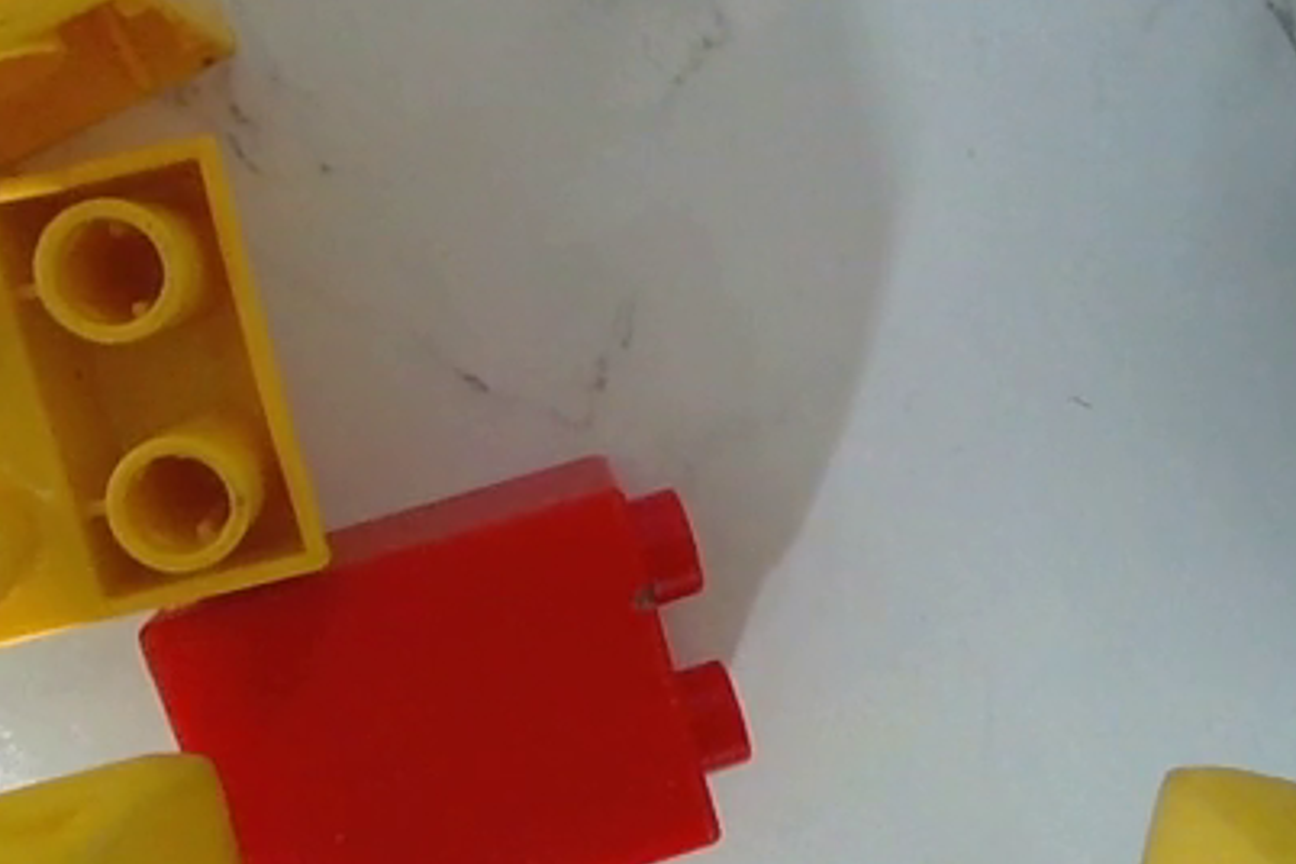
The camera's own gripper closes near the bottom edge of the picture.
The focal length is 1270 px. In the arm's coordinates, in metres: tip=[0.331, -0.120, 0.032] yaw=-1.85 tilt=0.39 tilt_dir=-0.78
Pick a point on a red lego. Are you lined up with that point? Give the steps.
Red lego: pixel (456, 717)
Where the gripper would land: (671, 786)
Error right in the picture ≈ -0.018 m
Error up in the picture ≈ 0.007 m
Picture right, in the arm's axes = (cos(yaw), sin(yaw)) = (cos(-1.85), sin(-1.85)) = (-0.276, -0.961)
Picture up, in the arm's axes = (-sin(yaw), cos(yaw)) = (0.961, -0.276)
Move = error right × picture right + error up × picture up = -0.018 × (-0.276, -0.961) + 0.007 × (0.961, -0.276) = (0.012, 0.015) m
Target = tip + move = (0.331, -0.120) + (0.012, 0.015) = (0.343, -0.105) m
Length of the move = √(0.012² + 0.015²) = 0.019 m
Lined up (within 0.02 m)? 0.019 < 0.02, so yes
